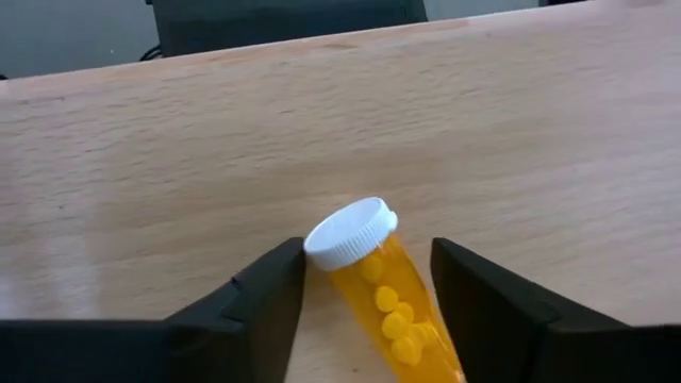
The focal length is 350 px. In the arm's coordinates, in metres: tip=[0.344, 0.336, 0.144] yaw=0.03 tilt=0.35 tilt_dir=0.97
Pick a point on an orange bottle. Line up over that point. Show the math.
Orange bottle: pixel (382, 293)
Spot straight below the gripper: (374, 254)
Offset right in the picture ~ -0.002 m
Offset up in the picture ~ -0.007 m
Picture right, in the arm's axes = (cos(yaw), sin(yaw)) = (cos(0.03), sin(0.03)) = (1.000, 0.030)
Picture up, in the arm's axes = (-sin(yaw), cos(yaw)) = (-0.030, 1.000)
Move = offset right * picture right + offset up * picture up = -0.002 * (1.000, 0.030) + (-0.007) * (-0.030, 1.000) = (-0.002, -0.007) m
Goal = tip + move = (0.344, 0.336) + (-0.002, -0.007) = (0.342, 0.329) m
Distance to move = sqrt((-0.002)**2 + (-0.007)**2) = 0.007 m
Lined up before moving (within 0.02 m)? 0.007 < 0.02, so yes
